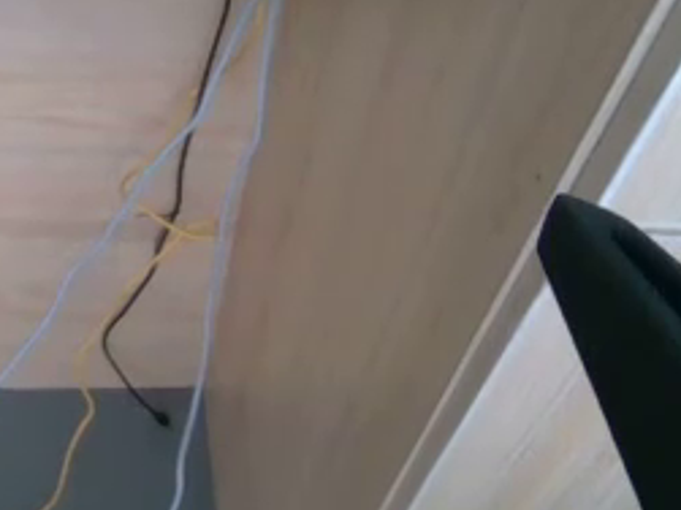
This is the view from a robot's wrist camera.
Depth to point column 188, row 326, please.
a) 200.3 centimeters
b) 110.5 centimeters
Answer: b
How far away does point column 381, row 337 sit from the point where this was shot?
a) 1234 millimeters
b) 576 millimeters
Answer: b
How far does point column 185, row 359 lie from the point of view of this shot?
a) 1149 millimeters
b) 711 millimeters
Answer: a
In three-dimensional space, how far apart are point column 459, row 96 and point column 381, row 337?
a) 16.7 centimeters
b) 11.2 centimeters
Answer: a
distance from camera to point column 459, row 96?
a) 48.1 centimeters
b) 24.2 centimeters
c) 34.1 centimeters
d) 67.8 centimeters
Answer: a
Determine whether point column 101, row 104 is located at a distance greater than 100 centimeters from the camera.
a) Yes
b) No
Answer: b
